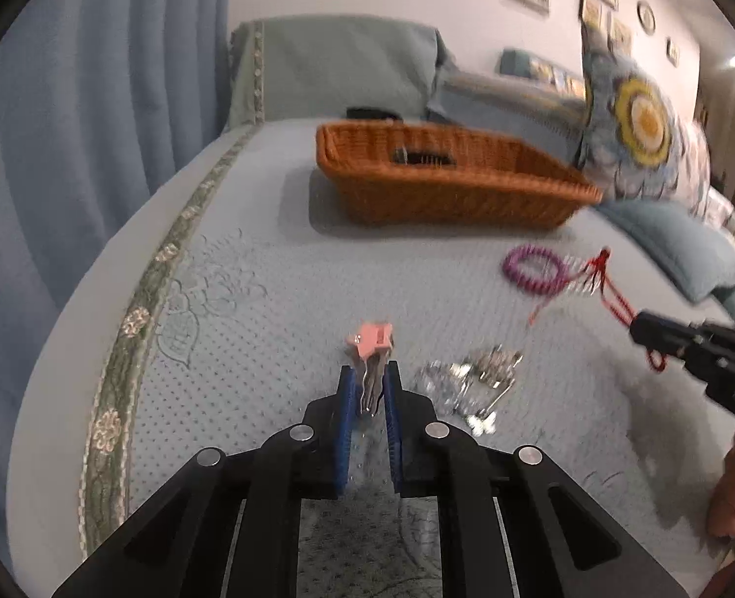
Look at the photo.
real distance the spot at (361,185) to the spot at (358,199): 18 millimeters
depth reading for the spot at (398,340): 166 millimeters
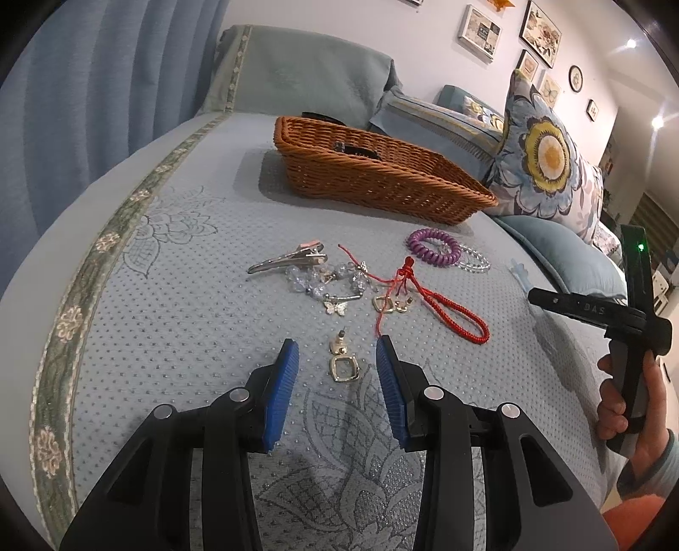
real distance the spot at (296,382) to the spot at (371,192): 215 millimeters
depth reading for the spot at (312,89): 898 millimeters
